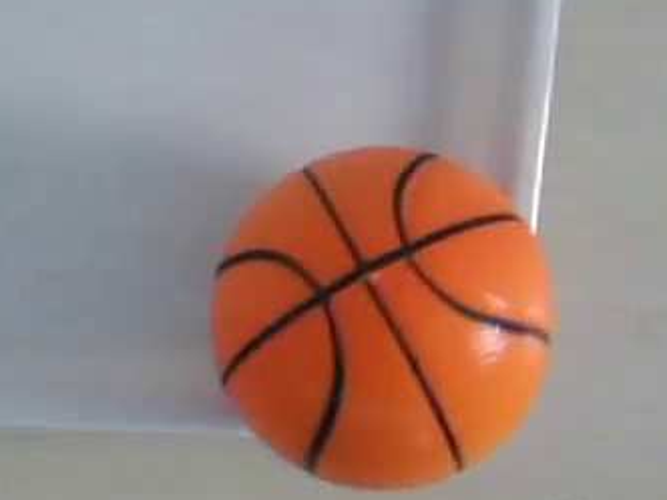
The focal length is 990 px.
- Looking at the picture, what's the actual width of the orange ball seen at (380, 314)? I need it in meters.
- about 0.056m
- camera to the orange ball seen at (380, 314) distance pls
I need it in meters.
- about 0.149m
